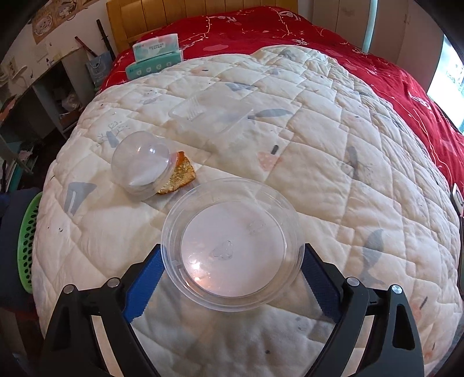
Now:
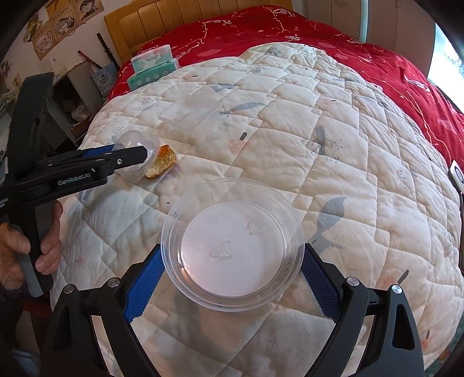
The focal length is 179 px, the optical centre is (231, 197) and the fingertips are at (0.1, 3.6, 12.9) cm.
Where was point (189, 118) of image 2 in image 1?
[205, 118]
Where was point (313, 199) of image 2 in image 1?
[355, 232]
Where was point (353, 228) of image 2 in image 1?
[392, 263]
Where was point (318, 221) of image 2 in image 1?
[364, 257]
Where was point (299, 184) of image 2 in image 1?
[340, 213]
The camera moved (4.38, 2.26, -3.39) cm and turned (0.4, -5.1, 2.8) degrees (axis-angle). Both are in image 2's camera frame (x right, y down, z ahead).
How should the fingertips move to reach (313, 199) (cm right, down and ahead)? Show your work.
Same point in image 1: (355, 232)
Lens distortion: too large to triangulate
Depth by eye ≈ 14.4 cm
Right of the camera ≈ 7.2 cm
Down from the camera ≈ 0.2 cm
From the fingertips = (right, down, depth) - fingertips = (7.2, 0.2, 14.4) - (0.1, 3.6, 12.9) = (7.1, -3.4, 1.5) cm
Between the fingers? no
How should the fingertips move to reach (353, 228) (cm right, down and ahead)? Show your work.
Same point in image 1: (392, 263)
Lens distortion: too large to triangulate
Depth by eye ≈ 11.4 cm
Right of the camera ≈ 9.5 cm
Down from the camera ≈ 2.5 cm
From the fingertips = (right, down, depth) - fingertips = (9.5, 2.5, 11.4) - (0.1, 3.6, 12.9) = (9.4, -1.1, -1.5) cm
Between the fingers? no
